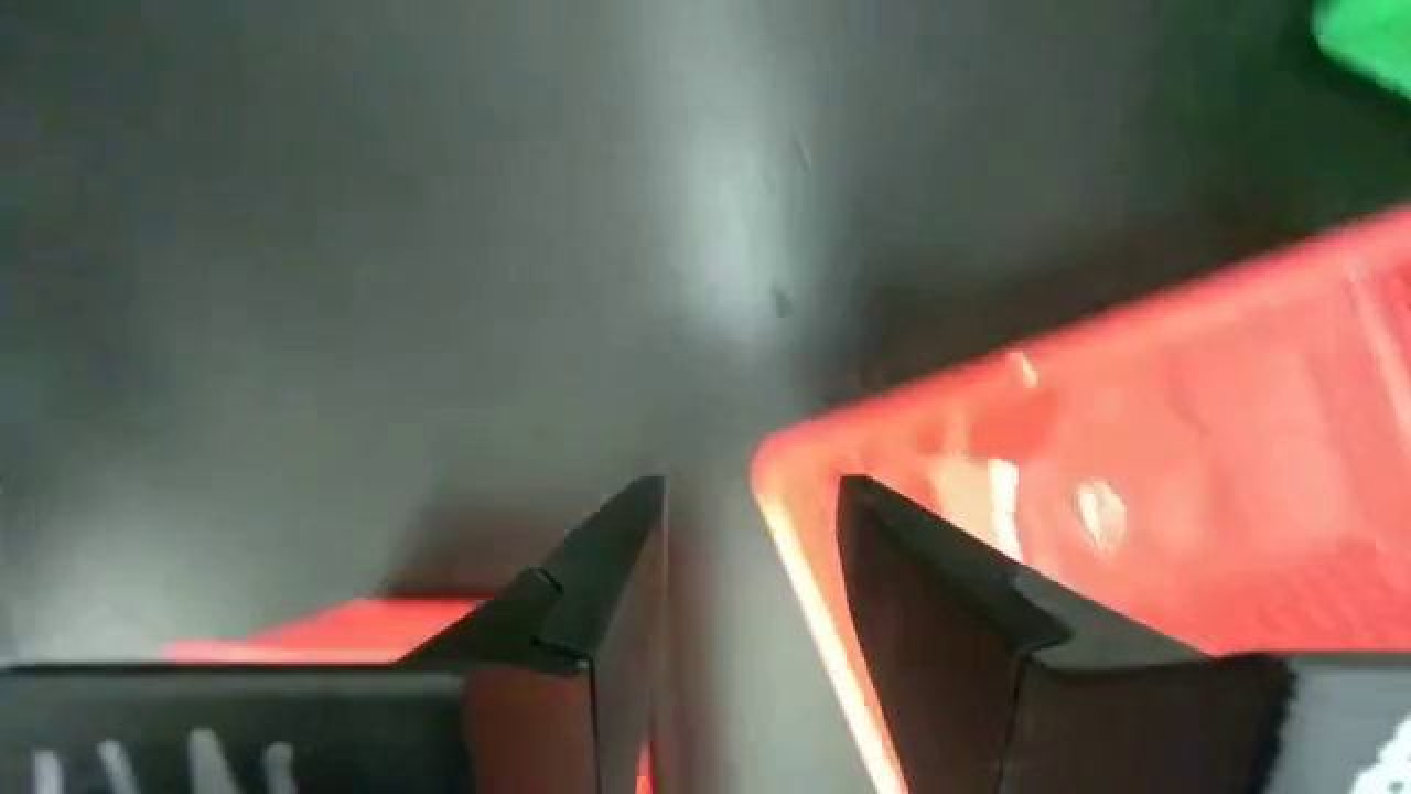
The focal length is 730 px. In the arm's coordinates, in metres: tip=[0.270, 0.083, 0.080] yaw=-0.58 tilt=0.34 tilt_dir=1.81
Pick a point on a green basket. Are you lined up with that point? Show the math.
Green basket: at (1363, 47)
Spot straight below the gripper: (826, 425)
Gap right in the image ≈ 0.110 m
Gap up in the image ≈ 0.086 m
Image right, in the arm's axes = (cos(yaw), sin(yaw)) = (cos(-0.58), sin(-0.58)) = (0.836, -0.548)
Image up, in the arm's axes = (-sin(yaw), cos(yaw)) = (0.548, 0.836)
Move = gap right * image right + gap up * image up = 0.110 * (0.836, -0.548) + 0.086 * (0.548, 0.836) = (0.139, 0.012) m
New position = tip + move = (0.270, 0.083) + (0.139, 0.012) = (0.409, 0.095) m
Length of the move = sqrt(0.139^2 + 0.012^2) = 0.140 m
Lined up (within 0.02 m)? 0.140 >= 0.02, so no
